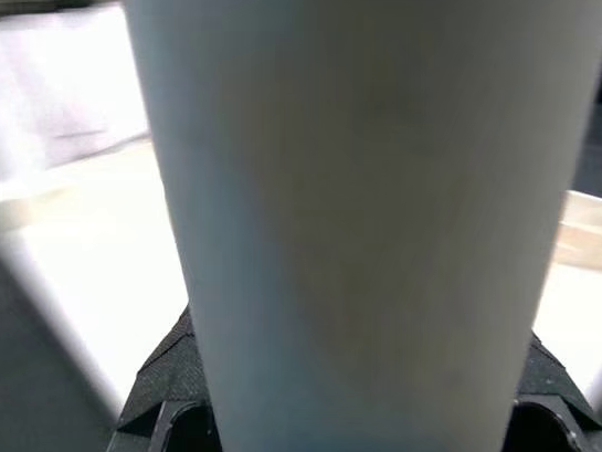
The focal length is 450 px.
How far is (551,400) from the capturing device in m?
0.064

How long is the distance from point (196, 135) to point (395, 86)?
0.070 ft

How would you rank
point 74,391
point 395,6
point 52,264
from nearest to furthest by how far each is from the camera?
point 395,6 < point 74,391 < point 52,264

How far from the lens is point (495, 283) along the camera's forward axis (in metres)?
0.051

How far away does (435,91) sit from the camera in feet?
0.136

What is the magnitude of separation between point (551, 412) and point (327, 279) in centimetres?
4.1

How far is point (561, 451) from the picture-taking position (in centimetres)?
6.2

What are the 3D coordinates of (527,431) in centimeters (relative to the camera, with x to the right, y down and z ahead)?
(3.3, 3.0, 6.6)

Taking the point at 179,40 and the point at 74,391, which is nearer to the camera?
the point at 179,40

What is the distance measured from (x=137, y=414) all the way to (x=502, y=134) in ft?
0.192

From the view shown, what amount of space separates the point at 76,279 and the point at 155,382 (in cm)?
31.8

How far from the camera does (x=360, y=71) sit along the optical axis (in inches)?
1.60

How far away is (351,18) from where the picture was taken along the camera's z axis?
39 mm

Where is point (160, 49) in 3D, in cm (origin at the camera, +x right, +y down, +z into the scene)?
(-1.5, -1.8, 4.6)

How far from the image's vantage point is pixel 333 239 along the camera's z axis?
4.7cm

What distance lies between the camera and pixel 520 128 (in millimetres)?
45

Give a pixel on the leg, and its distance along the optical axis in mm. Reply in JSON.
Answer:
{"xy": [370, 214], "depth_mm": 46}

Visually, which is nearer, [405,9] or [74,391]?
[405,9]
